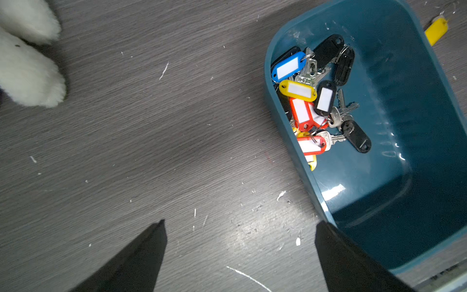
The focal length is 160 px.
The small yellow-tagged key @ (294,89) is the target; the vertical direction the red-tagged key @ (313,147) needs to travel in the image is up.
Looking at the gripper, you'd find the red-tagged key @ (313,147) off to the right in this shot.
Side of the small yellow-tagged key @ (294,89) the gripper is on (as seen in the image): left
